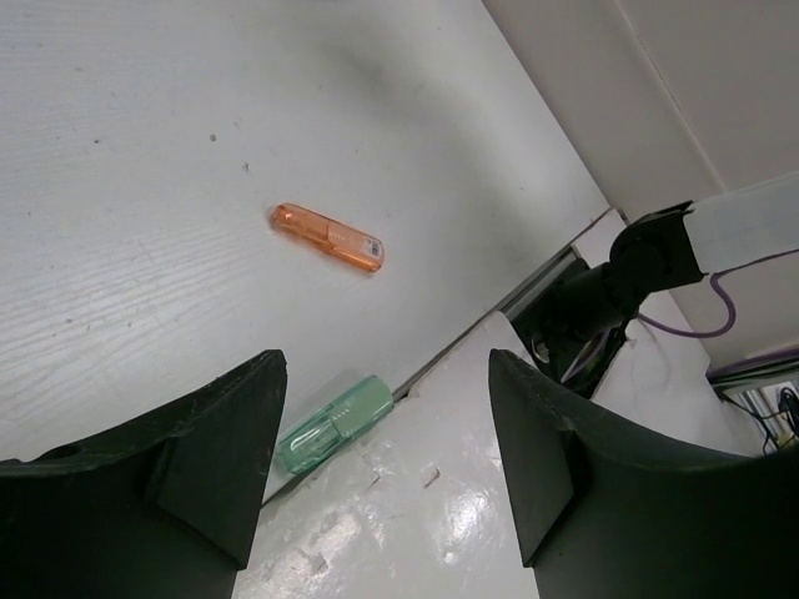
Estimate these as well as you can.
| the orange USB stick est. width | 22 mm |
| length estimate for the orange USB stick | 84 mm |
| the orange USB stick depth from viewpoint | 335 mm |
